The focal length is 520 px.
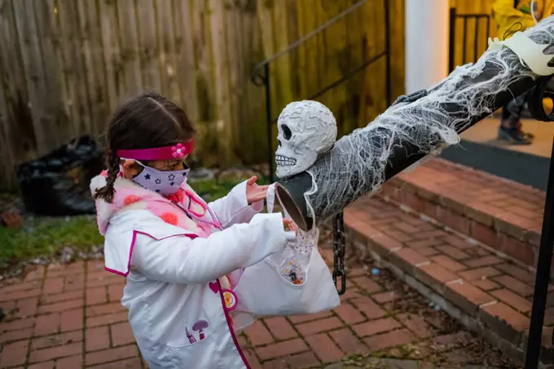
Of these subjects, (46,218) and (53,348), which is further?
(46,218)

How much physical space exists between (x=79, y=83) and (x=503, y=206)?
432 cm

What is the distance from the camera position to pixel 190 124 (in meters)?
1.70

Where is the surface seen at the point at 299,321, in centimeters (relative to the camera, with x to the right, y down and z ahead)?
(13, 79, 304)

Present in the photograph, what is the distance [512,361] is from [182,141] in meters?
1.95

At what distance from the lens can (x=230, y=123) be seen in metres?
5.99

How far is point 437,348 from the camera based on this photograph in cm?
269

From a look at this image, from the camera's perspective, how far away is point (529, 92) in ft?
4.97

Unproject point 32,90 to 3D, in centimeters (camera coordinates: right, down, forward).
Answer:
(-253, -97, 543)

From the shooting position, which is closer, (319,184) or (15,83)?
(319,184)

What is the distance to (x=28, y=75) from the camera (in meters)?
5.40

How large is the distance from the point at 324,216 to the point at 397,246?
240 centimetres

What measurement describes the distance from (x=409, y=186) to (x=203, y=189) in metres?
2.18

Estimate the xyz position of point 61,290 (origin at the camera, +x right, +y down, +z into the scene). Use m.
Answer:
(-1.46, 0.72, 3.56)

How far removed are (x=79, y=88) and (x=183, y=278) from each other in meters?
4.67

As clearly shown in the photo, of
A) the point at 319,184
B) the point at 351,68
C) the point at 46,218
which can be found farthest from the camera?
the point at 351,68

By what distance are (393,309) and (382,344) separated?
1.26 ft

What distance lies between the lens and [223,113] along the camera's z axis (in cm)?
595

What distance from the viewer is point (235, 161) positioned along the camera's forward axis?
611cm

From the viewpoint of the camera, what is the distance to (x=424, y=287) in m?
3.18

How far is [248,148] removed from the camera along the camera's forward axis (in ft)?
20.0

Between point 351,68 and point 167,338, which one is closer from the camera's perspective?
point 167,338

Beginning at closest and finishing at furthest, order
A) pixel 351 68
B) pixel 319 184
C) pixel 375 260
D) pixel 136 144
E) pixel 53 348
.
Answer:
pixel 319 184 → pixel 136 144 → pixel 53 348 → pixel 375 260 → pixel 351 68
